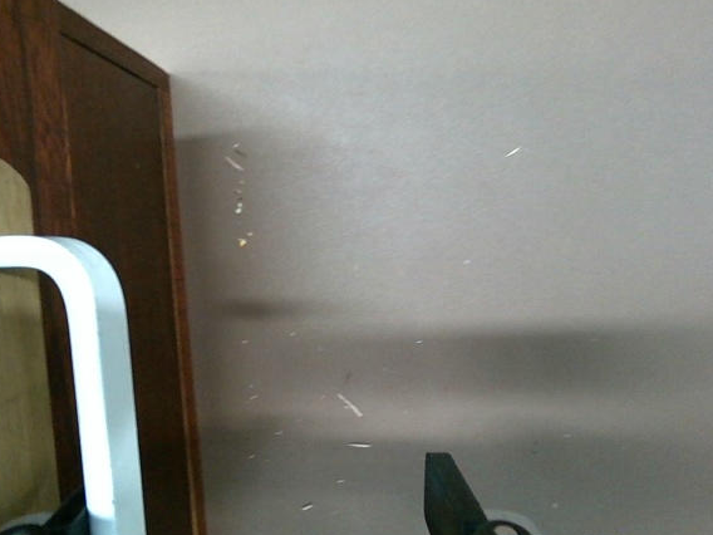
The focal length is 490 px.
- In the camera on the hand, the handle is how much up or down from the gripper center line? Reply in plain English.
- Shift 6.8 centimetres up to line up.
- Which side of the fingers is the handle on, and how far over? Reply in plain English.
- Around 4.2 centimetres left.
